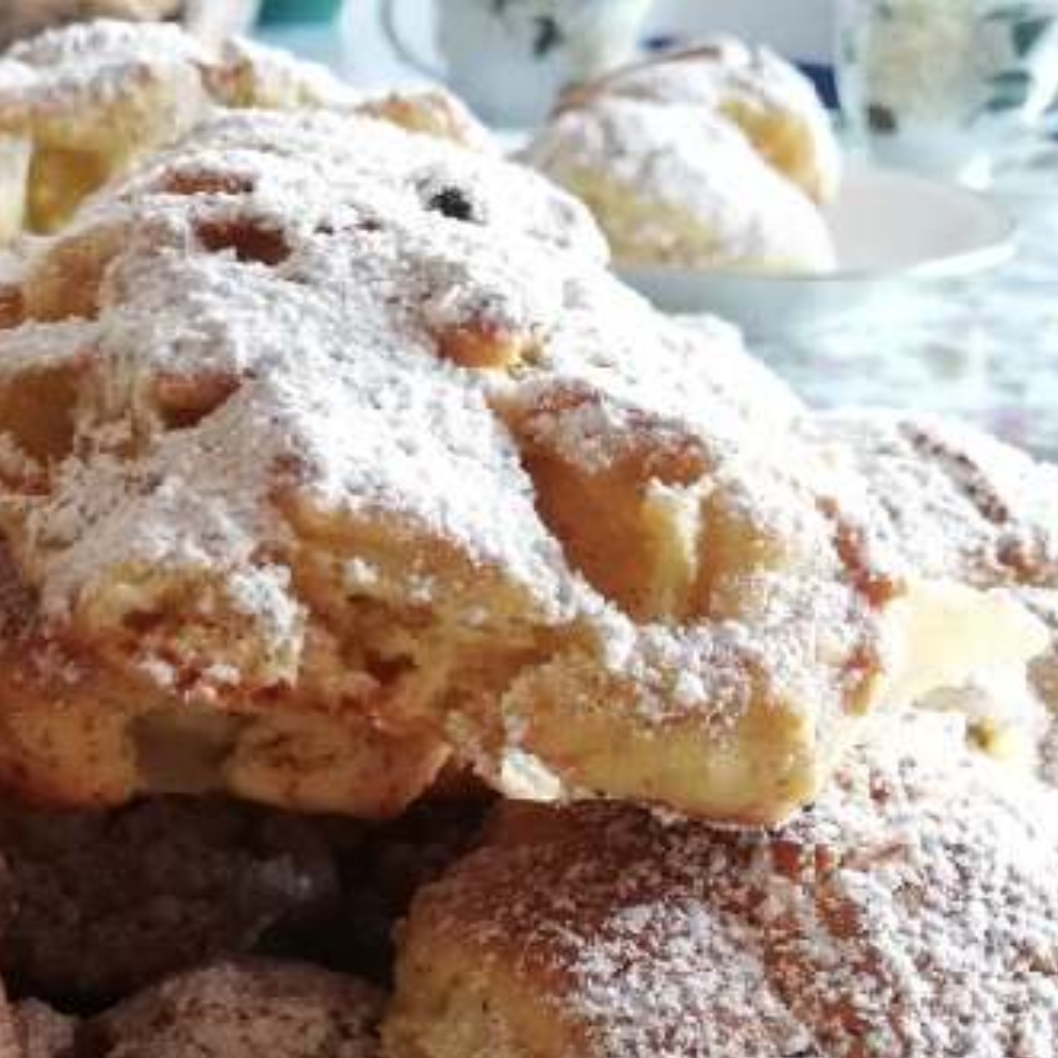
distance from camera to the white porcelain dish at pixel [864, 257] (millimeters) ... 844
